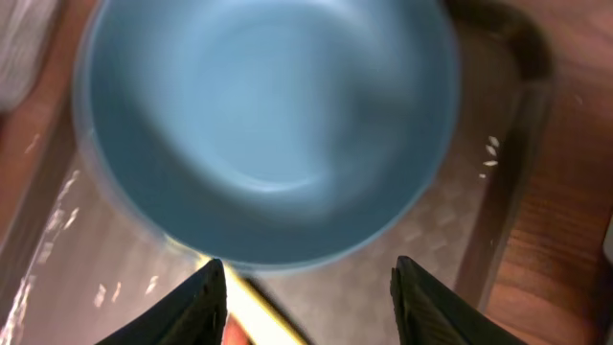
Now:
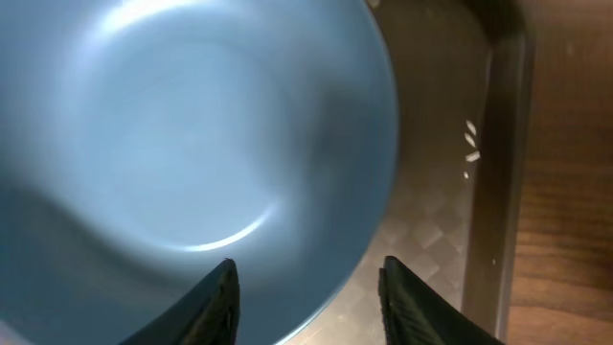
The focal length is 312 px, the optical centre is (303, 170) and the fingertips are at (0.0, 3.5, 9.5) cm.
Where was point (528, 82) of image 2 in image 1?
[544, 118]
